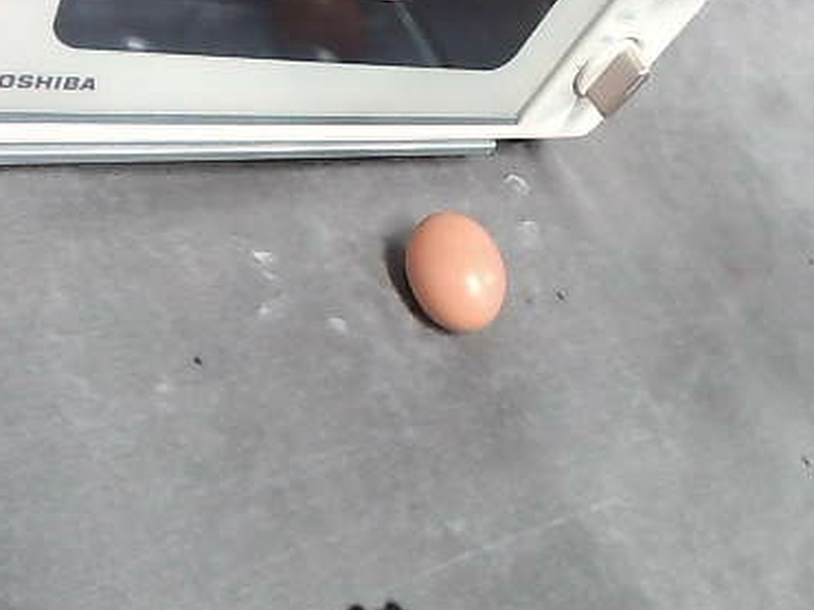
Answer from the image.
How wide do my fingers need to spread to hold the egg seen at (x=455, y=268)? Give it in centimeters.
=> 5 cm
